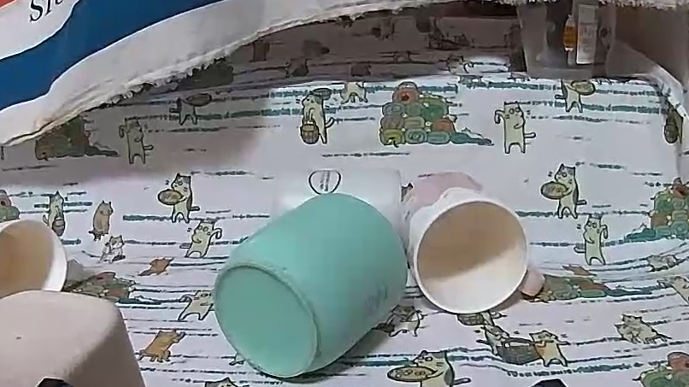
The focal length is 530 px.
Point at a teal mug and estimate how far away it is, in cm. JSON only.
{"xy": [320, 276], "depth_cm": 26.5}
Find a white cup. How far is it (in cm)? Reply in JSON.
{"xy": [11, 257], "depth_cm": 39.8}
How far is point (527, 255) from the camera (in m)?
0.336
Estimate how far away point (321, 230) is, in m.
0.289
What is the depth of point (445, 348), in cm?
31.1
